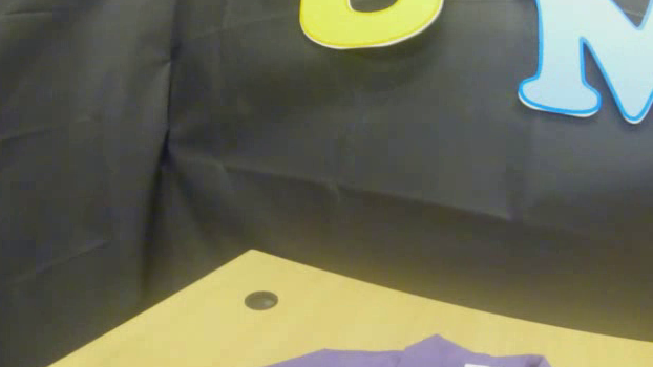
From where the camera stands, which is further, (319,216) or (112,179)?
(112,179)

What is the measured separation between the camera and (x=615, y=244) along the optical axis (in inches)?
12.63

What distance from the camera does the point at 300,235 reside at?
1.985 feet

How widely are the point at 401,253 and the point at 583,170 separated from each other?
306 millimetres

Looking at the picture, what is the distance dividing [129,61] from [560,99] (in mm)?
906

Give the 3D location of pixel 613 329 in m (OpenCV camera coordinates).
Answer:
(0.436, 0.223, 0.321)

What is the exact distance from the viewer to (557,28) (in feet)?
1.088

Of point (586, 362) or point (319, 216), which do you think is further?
point (319, 216)

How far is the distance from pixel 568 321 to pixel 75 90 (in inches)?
44.41

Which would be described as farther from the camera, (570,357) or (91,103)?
(91,103)

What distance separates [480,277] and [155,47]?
36.97 inches

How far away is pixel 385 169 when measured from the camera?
1.639 ft

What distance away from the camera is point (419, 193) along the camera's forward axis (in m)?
0.474

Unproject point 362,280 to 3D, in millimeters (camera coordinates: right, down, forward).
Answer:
(62, 186, 546)

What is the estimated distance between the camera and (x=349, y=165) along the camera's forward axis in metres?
0.533

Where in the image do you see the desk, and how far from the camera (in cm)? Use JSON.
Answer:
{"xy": [612, 358], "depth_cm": 27.3}

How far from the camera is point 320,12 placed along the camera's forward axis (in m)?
0.531

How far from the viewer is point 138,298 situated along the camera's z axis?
2.557 ft
